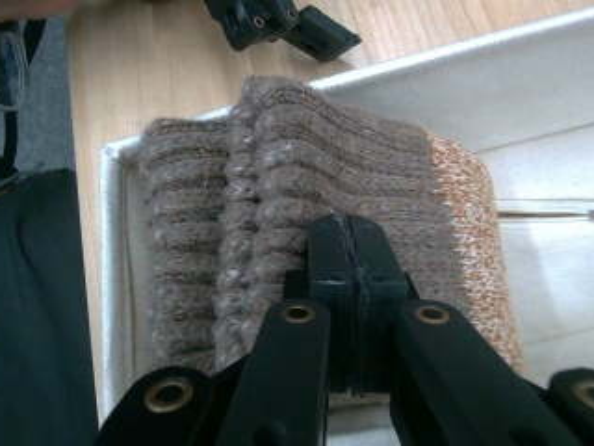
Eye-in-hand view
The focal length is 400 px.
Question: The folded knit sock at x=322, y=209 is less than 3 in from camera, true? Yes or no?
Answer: no

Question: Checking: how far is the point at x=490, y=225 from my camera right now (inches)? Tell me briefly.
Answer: Close to 5.5 in.

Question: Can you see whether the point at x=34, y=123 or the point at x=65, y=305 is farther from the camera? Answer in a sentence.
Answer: The point at x=34, y=123 sits farther back.

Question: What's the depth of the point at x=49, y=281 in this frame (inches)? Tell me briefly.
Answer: Somewhere near 11.9 in.

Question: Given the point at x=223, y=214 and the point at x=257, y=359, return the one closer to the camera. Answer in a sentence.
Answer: The point at x=257, y=359 is closest.

